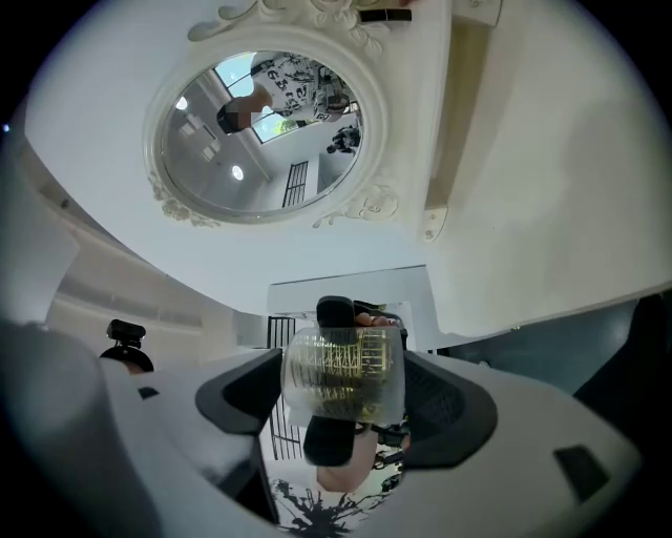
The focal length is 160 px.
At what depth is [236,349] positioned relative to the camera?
428.9cm

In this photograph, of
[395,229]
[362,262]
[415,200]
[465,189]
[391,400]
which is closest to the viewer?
[391,400]

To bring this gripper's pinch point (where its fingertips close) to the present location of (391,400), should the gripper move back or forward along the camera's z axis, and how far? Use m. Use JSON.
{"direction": "back", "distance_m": 0.025}

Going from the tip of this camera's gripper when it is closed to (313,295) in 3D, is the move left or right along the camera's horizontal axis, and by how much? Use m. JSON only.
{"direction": "left", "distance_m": 0.187}

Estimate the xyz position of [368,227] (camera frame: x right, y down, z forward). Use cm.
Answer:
(12.5, -17.4, 62.6)

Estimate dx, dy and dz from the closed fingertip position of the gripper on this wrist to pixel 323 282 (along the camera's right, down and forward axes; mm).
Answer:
(-102, 43, 1175)

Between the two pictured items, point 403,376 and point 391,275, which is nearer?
point 403,376

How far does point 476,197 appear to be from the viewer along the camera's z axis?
0.230 metres

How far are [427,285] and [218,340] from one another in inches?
222.70

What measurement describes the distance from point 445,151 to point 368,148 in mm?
189

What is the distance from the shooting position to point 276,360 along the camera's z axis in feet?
0.302

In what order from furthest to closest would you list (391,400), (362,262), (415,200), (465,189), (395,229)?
(362,262), (395,229), (415,200), (465,189), (391,400)

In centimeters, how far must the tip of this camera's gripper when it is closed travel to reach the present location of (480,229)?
34.5

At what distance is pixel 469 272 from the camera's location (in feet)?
1.017

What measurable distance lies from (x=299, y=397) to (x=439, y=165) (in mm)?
518

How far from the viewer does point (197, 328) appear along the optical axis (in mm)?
3660

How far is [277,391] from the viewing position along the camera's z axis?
3.63 inches

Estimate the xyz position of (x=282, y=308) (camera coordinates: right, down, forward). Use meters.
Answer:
(-0.467, 0.327, 1.303)

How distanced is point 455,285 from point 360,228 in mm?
401

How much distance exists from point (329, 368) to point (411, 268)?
1.186 metres

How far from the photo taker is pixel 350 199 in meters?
0.452

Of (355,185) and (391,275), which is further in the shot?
(391,275)

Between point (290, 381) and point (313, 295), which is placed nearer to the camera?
point (290, 381)

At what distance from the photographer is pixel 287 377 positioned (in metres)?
0.093

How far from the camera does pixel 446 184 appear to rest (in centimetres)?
32.3

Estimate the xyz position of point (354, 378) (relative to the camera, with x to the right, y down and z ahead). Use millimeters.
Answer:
(11, 69, 89)

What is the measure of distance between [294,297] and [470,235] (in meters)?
1.250
